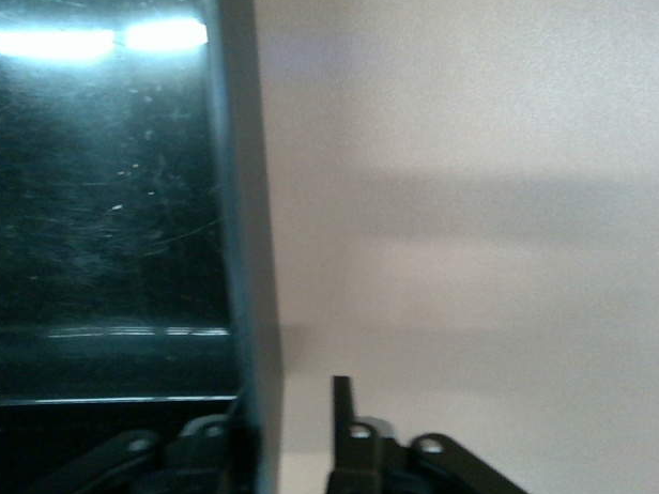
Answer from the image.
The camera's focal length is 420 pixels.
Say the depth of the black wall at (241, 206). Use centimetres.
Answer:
Roughly 12.8 cm from the viewpoint.
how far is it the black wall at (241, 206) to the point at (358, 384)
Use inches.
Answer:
About 5.2 in apart.
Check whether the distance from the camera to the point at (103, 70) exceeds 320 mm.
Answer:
Nope.
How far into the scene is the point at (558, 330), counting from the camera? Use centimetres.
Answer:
Close to 20.8 cm.
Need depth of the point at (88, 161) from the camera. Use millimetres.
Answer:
The camera is 172 mm from the point at (88, 161).
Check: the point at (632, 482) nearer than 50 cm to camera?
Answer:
Yep.
